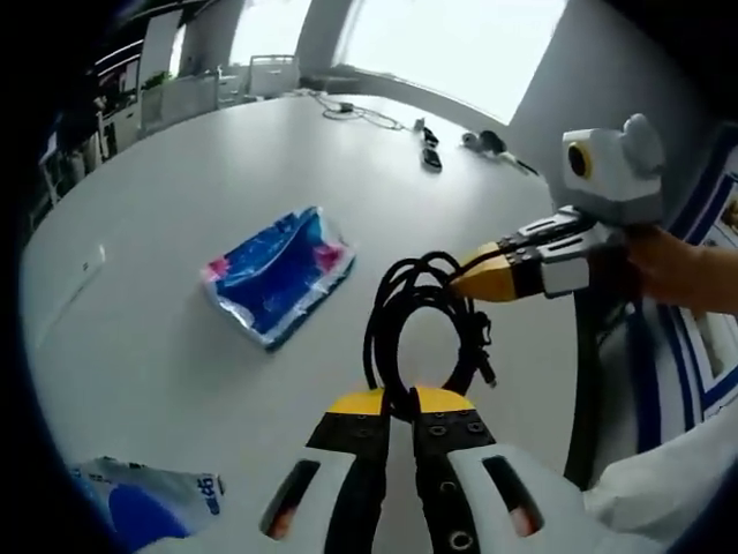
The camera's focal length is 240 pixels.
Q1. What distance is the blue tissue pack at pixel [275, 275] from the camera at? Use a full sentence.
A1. Seen from the camera, the blue tissue pack at pixel [275, 275] lies at a depth of 19.4 centimeters.

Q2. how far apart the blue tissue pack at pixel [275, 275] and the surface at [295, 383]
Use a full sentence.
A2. The blue tissue pack at pixel [275, 275] and the surface at [295, 383] sit about 9.3 centimeters from each other.

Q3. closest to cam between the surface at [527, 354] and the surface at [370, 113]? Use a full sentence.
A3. Checking the surface at [527, 354] against the surface at [370, 113], the one with less depth is the surface at [527, 354].

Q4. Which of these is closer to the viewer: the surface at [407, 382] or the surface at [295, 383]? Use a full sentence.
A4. The surface at [407, 382] and the surface at [295, 383] differ in depth, and the closer of them is the surface at [295, 383].

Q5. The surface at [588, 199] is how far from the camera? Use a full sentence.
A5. The surface at [588, 199] sits 12.7 centimeters from the camera.

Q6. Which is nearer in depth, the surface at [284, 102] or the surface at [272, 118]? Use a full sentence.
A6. The surface at [284, 102] and the surface at [272, 118] differ in depth, and the closer of them is the surface at [272, 118].

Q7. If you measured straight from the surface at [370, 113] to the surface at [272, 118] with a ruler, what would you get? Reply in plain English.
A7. Straight-line distance, the surface at [370, 113] to the surface at [272, 118]: 40.1 centimeters.

